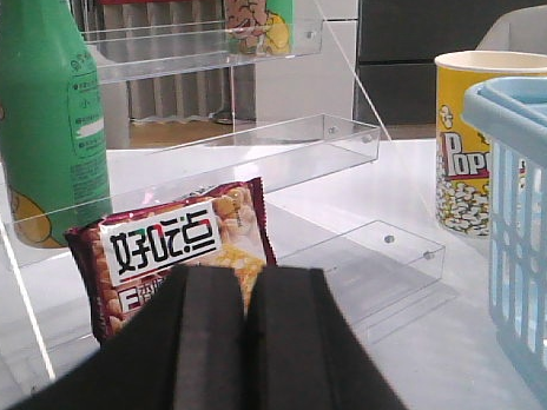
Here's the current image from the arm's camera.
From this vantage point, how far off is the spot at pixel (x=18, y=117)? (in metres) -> 0.340 m
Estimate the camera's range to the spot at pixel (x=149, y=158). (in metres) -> 0.824 m
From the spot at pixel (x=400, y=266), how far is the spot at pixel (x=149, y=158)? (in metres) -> 0.421 m
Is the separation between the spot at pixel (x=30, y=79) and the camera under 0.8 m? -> yes
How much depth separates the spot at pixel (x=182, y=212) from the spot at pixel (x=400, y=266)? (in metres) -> 0.184 m
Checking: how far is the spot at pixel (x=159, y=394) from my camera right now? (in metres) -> 0.073 m
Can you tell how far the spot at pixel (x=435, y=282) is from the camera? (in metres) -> 0.530 m
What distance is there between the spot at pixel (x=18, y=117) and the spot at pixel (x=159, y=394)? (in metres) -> 0.310 m
